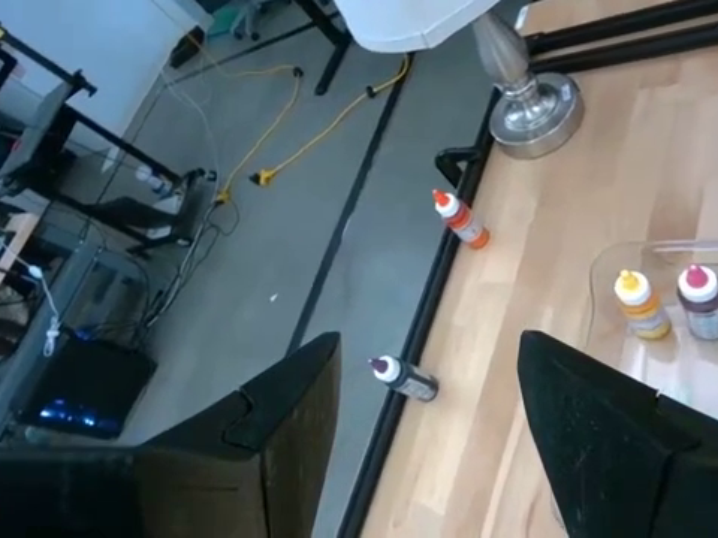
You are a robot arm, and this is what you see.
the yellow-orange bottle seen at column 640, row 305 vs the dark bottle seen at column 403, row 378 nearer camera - The yellow-orange bottle
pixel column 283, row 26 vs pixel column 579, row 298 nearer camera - Pixel column 579, row 298
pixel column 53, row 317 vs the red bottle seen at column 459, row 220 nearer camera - The red bottle seen at column 459, row 220
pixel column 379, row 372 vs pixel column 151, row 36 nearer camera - Pixel column 379, row 372
